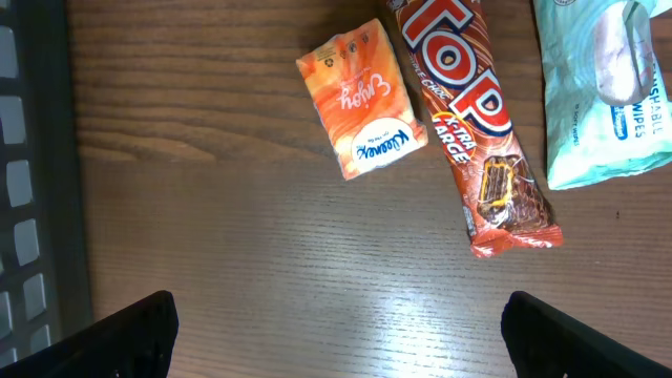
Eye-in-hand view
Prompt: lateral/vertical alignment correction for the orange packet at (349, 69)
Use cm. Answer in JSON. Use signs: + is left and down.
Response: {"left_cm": -0.6, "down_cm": -4.9}

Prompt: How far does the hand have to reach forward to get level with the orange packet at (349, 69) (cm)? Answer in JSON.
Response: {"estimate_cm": 12.2}

